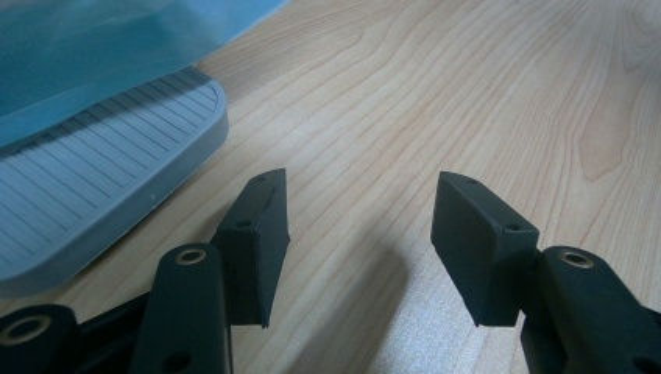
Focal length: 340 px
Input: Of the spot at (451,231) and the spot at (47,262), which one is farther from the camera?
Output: Looks like the spot at (451,231).
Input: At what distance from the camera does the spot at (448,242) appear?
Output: Approximately 9.1 centimetres.
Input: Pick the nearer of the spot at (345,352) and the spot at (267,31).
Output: The spot at (345,352) is closer to the camera.
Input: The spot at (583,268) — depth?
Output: I'd estimate 6.3 centimetres.
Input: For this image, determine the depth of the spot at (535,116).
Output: Close to 17.3 centimetres.
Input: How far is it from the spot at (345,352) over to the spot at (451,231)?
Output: Straight line: 4.5 centimetres.
